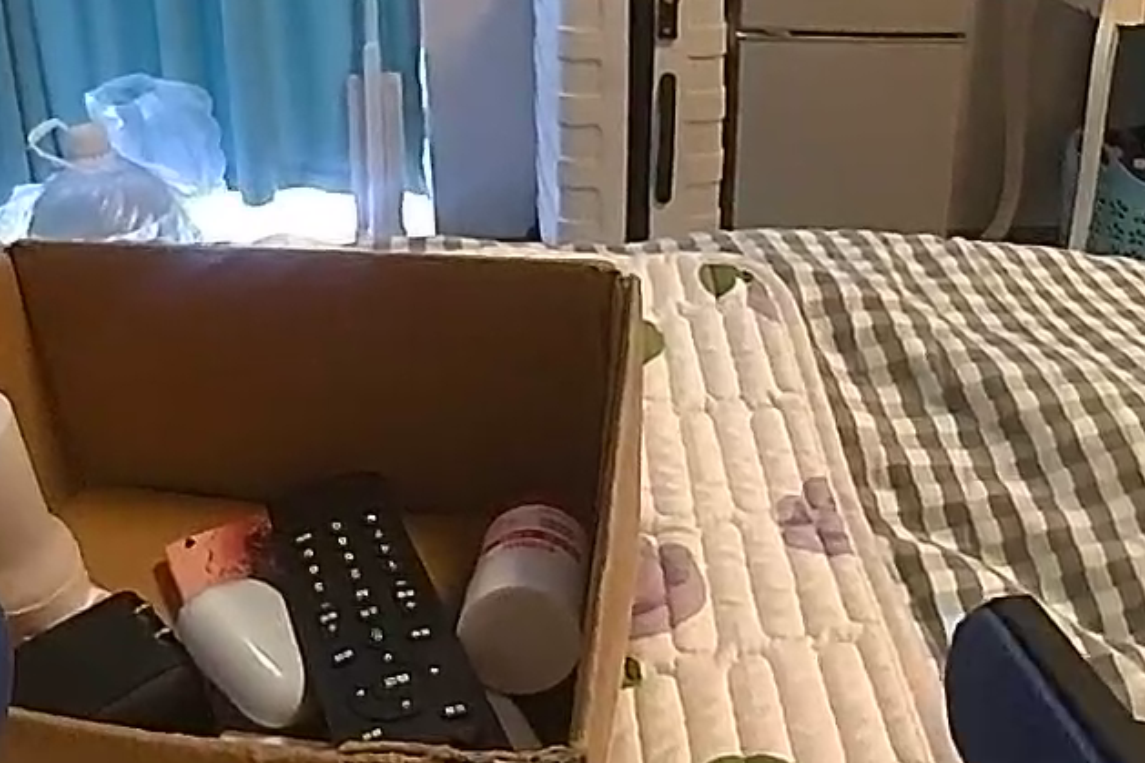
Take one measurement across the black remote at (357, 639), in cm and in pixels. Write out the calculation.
Actual span ≈ 4.2 cm
Edges: (306, 663), (439, 602)
Span in the image = √((439 - 306)² + (663 - 602)²) = 146 px
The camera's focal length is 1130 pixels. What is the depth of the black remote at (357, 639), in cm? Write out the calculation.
Distance = focal length · actual span / span in the image = 1130 · 4.2 / 146 = 32.5 cm
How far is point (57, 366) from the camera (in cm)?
39.9
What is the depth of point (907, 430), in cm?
44.9
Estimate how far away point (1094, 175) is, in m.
1.777
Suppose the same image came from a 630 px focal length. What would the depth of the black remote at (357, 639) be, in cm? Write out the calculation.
Distance = focal length · actual span / span in the image = 630 · 4.2 / 146 = 18.1 cm
